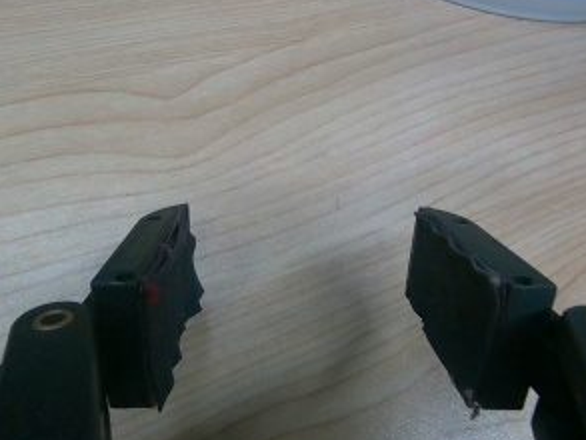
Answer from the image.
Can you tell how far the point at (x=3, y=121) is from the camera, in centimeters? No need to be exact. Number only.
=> 13
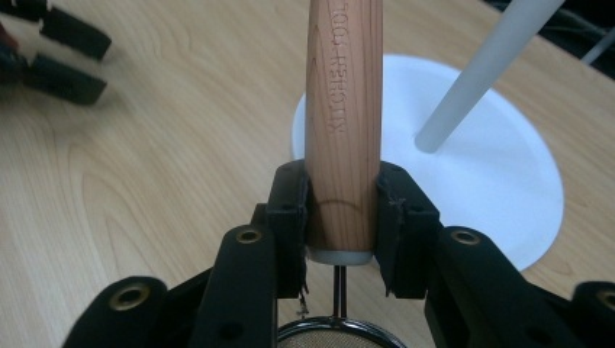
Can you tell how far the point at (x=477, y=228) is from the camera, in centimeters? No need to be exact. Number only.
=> 21
